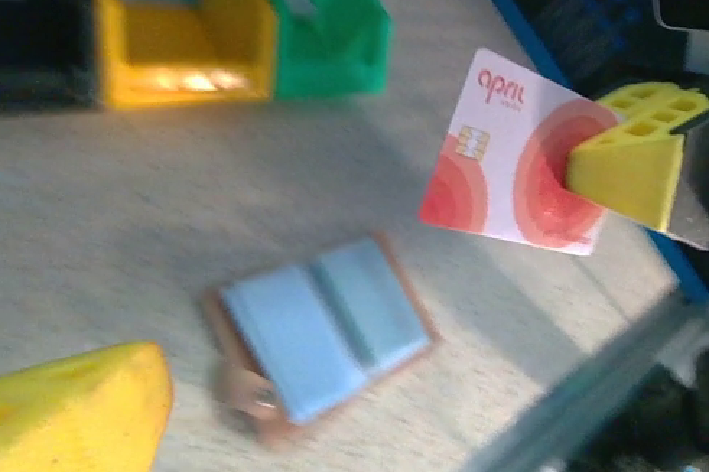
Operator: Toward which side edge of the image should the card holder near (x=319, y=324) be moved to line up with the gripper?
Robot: right
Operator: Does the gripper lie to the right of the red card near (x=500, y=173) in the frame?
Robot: No.
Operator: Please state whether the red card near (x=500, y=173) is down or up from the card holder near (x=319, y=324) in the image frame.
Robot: up
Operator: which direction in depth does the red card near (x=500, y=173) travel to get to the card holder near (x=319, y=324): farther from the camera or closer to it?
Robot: farther
